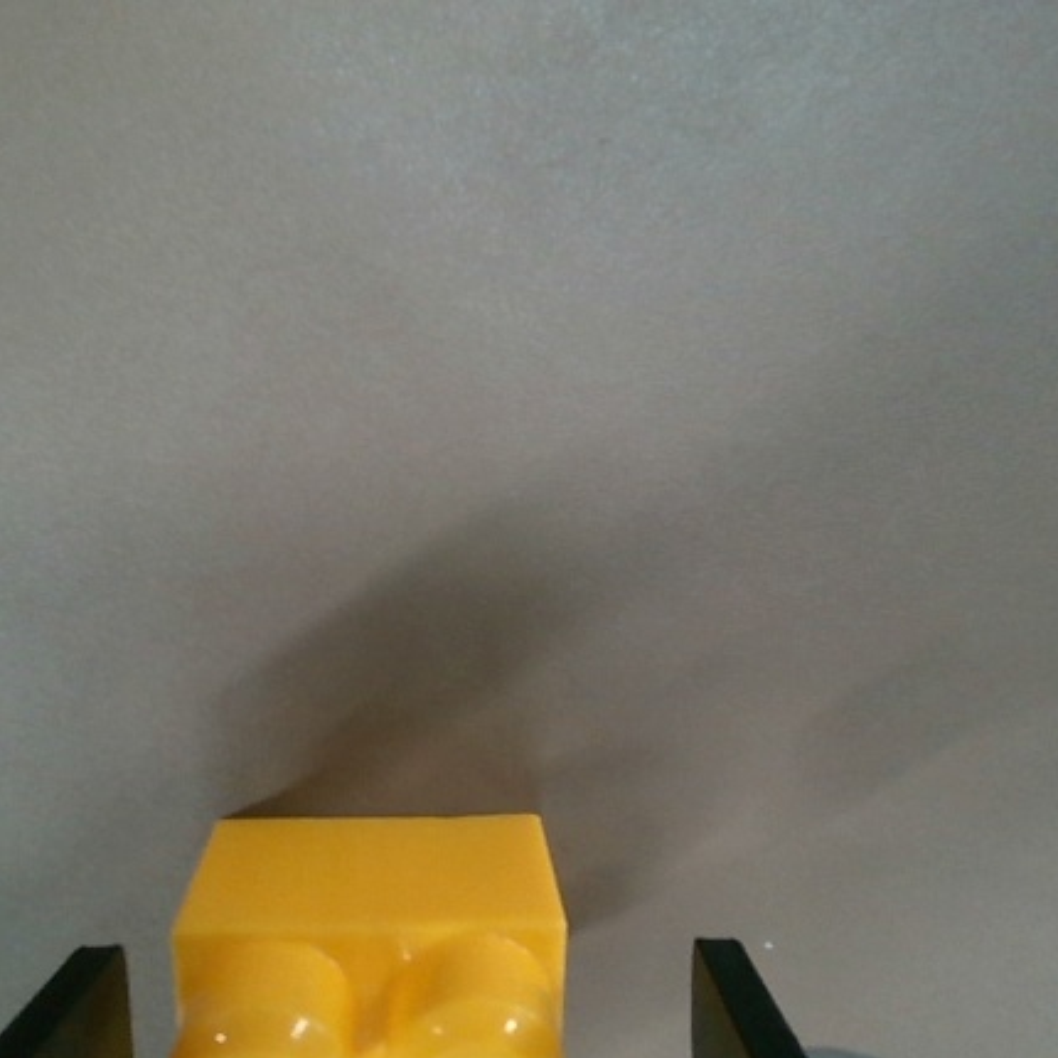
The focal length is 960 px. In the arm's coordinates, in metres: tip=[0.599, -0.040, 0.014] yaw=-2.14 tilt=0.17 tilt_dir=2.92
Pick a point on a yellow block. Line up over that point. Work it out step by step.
Yellow block: pixel (370, 948)
Where the gripper would land: (415, 961)
Error right in the image: about -0.006 m
Error up in the image: about 0.010 m
Image right, in the arm's axes = (cos(yaw), sin(yaw)) = (cos(-2.14), sin(-2.14)) = (-0.539, -0.842)
Image up, in the arm's axes = (-sin(yaw), cos(yaw)) = (0.842, -0.539)
Move = error right * image right + error up * image up = -0.006 * (-0.539, -0.842) + 0.010 * (0.842, -0.539) = (0.012, 0.000) m
New position = tip + move = (0.599, -0.040) + (0.012, 0.000) = (0.611, -0.040) m
Distance to move = sqrt(0.012^2 + 0.000^2) = 0.012 m
Lined up to begin with (within 0.02 m)? 0.012 < 0.02, so yes
